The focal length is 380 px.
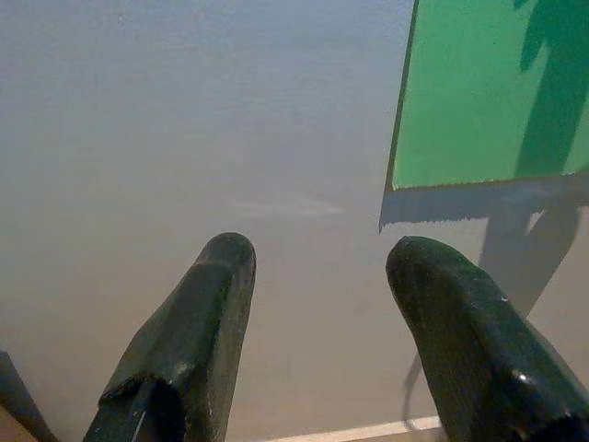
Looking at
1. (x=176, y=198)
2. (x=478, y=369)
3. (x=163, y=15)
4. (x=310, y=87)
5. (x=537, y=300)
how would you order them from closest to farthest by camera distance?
(x=478, y=369)
(x=163, y=15)
(x=310, y=87)
(x=176, y=198)
(x=537, y=300)

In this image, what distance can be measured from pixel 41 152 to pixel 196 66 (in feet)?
0.444

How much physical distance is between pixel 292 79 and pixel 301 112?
1.01 inches

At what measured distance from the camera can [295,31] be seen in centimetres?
24.7

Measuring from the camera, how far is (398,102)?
0.929ft

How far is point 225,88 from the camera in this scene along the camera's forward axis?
0.868ft

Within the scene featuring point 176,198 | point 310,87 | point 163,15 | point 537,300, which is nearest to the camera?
point 163,15

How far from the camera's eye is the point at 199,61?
0.251m

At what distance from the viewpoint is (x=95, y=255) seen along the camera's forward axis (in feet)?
1.128

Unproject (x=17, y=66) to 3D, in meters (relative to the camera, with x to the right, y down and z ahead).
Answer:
(-0.181, -0.099, 0.240)

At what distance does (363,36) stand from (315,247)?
193 millimetres

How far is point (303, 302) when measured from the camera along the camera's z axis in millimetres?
416

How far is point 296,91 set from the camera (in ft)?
0.891

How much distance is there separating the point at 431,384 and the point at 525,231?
37.5cm

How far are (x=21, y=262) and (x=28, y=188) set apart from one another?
88 mm

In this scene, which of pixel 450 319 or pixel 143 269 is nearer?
pixel 450 319

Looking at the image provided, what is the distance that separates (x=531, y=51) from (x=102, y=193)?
13.44 inches

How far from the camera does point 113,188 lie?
30.3cm

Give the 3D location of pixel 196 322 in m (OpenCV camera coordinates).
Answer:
(-0.017, 0.017, 0.062)

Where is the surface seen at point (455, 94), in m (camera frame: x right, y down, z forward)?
(0.116, -0.093, 0.277)

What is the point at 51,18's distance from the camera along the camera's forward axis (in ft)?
0.742

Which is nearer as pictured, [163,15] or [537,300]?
[163,15]

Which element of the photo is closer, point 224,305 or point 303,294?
point 224,305
